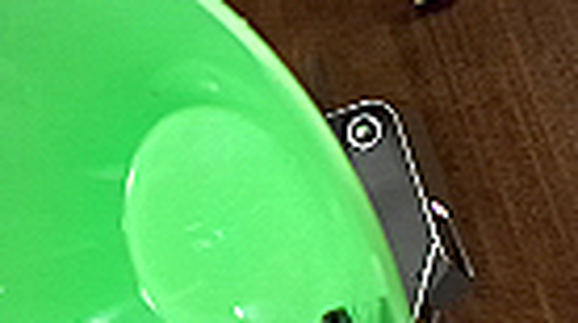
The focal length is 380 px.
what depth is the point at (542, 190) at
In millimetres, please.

About 747 millimetres.

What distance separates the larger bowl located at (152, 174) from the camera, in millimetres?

About 181 millimetres.

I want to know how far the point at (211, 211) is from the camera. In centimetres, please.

About 17.4 centimetres.

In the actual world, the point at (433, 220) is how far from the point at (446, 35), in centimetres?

About 45.0 centimetres.

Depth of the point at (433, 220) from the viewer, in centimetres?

About 65.0 centimetres.

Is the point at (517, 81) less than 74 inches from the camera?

Yes.

